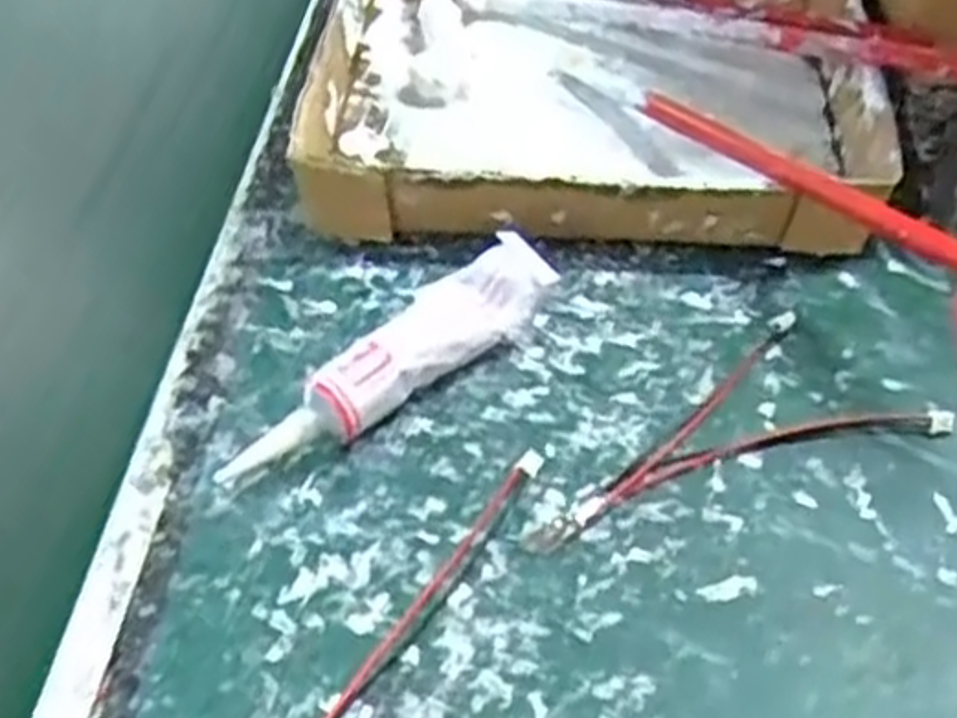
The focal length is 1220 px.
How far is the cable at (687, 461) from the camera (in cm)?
41.8
